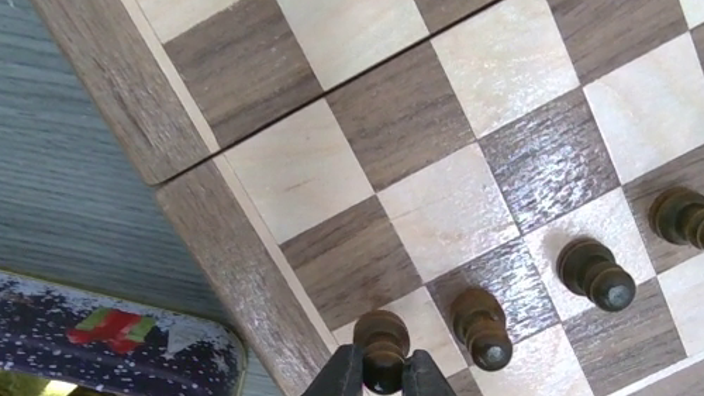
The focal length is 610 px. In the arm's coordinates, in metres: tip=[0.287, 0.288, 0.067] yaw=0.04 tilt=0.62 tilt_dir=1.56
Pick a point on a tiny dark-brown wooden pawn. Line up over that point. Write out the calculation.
Tiny dark-brown wooden pawn: at (476, 312)
Where the gripper would land: (379, 361)
Offset right in the picture: about 0.026 m
Offset up in the picture: about 0.006 m
Picture right, in the arm's axes = (cos(yaw), sin(yaw)) = (cos(0.04), sin(0.04)) = (0.999, 0.040)
Picture up, in the arm's axes = (-sin(yaw), cos(yaw)) = (-0.040, 0.999)
Move = offset right * picture right + offset up * picture up = 0.026 * (0.999, 0.040) + 0.006 * (-0.040, 0.999) = (0.026, 0.007) m
Goal = tip + move = (0.287, 0.288) + (0.026, 0.007) = (0.313, 0.295) m
Distance to move = sqrt(0.026^2 + 0.007^2) = 0.027 m
Lined up to begin with (within 0.02 m)? 0.027 >= 0.02, so no
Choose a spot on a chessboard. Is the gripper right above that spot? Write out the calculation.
Chessboard: at (604, 93)
Where the gripper would land: (379, 361)
Offset right in the picture: about 0.061 m
Offset up in the picture: about 0.064 m
Picture right, in the arm's axes = (cos(yaw), sin(yaw)) = (cos(0.04), sin(0.04)) = (0.999, 0.040)
Picture up, in the arm's axes = (-sin(yaw), cos(yaw)) = (-0.040, 0.999)
Move = offset right * picture right + offset up * picture up = 0.061 * (0.999, 0.040) + 0.064 * (-0.040, 0.999) = (0.058, 0.066) m
Goal = tip + move = (0.287, 0.288) + (0.058, 0.066) = (0.345, 0.354) m
Distance to move = sqrt(0.058^2 + 0.066^2) = 0.088 m
Lined up (within 0.02 m)? 0.088 >= 0.02, so no
